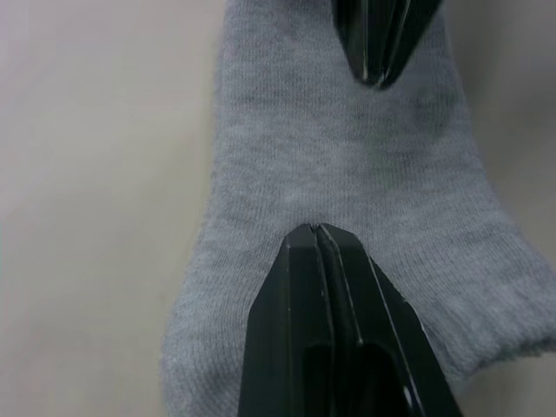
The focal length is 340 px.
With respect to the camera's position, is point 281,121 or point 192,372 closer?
point 192,372

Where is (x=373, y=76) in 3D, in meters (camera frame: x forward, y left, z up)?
(0.086, -0.024, 0.033)

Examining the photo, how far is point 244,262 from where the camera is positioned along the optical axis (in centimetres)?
8.9

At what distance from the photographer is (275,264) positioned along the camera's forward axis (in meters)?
0.072

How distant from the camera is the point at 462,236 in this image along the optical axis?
0.088 metres

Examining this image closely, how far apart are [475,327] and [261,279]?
0.157ft

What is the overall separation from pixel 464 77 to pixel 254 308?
0.303ft

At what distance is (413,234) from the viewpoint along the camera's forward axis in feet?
0.305

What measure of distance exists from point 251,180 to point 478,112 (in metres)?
0.068

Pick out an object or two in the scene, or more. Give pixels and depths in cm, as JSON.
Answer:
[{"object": "light grey knit socks", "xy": [347, 166], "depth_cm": 10.3}]

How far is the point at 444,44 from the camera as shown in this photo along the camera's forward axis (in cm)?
10.7

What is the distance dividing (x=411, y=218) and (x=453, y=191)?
1.4 centimetres

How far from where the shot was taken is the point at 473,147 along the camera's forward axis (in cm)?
9.9

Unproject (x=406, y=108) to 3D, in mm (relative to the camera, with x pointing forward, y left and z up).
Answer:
(105, -40, 30)

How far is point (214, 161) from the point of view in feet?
0.336

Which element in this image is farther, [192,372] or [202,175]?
[202,175]

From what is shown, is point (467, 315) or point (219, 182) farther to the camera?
point (219, 182)

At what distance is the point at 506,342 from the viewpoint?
0.065 metres
